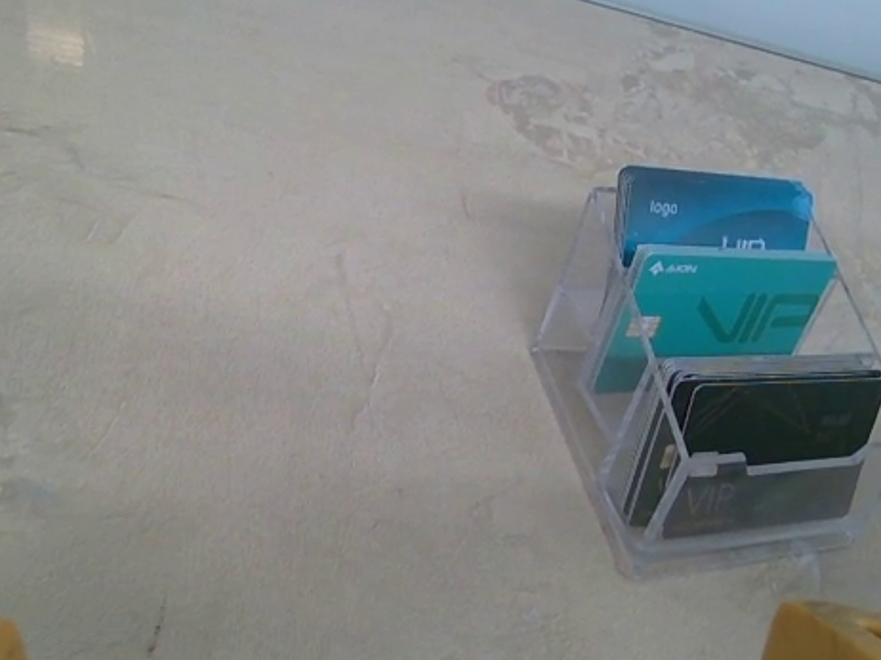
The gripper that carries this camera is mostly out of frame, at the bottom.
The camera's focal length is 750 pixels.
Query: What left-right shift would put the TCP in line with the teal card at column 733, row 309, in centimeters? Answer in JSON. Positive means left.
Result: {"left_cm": -12.2}
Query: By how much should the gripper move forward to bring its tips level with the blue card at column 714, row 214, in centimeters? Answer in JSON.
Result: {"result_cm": 19.6}
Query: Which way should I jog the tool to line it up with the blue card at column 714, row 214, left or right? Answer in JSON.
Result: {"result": "right"}
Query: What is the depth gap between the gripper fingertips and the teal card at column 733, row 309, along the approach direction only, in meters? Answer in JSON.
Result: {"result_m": 0.176}
